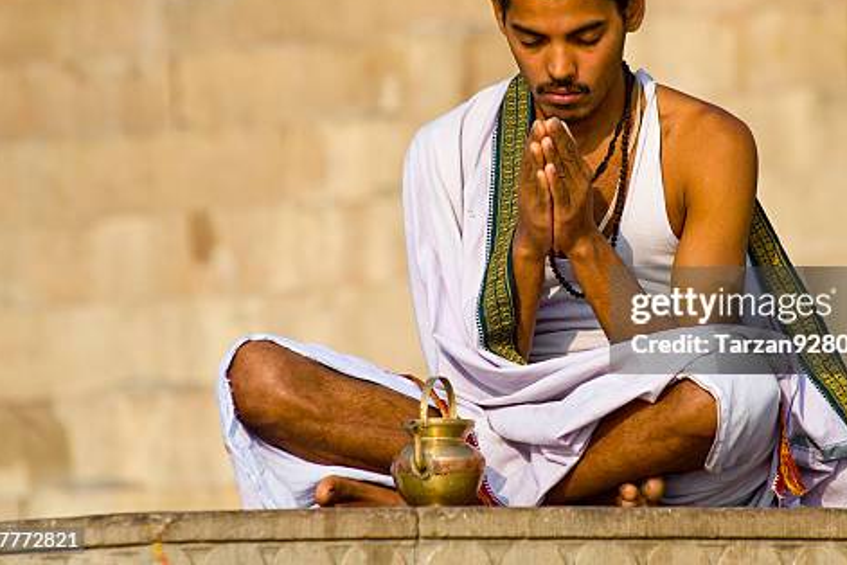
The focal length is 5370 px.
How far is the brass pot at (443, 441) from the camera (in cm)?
1094.4
